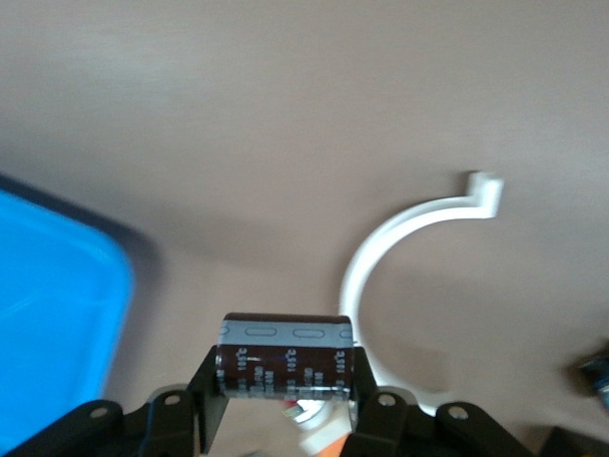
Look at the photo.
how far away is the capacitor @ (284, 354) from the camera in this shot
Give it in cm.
13.3 cm.

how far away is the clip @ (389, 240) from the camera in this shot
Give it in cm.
25.1 cm.

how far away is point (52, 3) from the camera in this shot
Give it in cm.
25.8 cm.

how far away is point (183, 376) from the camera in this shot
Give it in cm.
31.3 cm.

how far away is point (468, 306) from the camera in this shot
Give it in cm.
28.0 cm.

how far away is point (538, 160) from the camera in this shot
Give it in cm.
25.4 cm.

